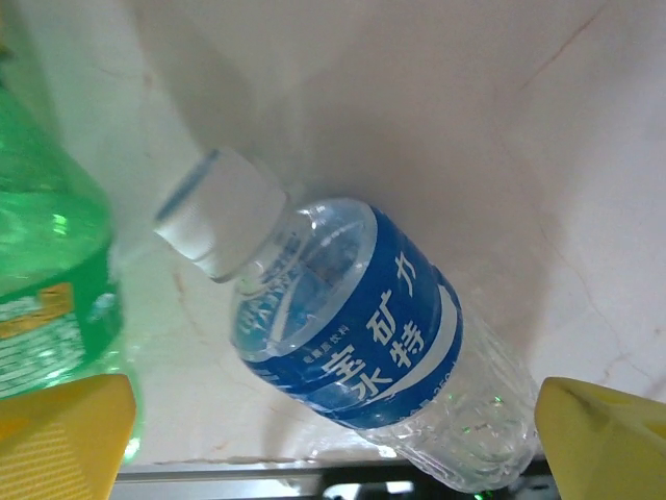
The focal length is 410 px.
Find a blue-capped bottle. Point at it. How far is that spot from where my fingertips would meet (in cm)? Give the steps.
Where the fingertips would meet: at (336, 396), depth ≈ 9.4 cm
Blue-capped bottle: at (348, 322), depth ≈ 10.2 cm
Ahead = object depth - fingertip depth = 10.2 - 9.4 = 0.8 cm
Right of the fingertips ≈ 0.3 cm
Down from the fingertips ≈ -1.6 cm
Straight-line distance = √(ahead² + right² + down²) = √(0.8² + 0.3² + (-1.6)²) = 1.8 cm
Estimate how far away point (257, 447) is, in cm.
21.9
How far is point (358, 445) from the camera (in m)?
0.233
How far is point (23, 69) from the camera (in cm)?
11.3
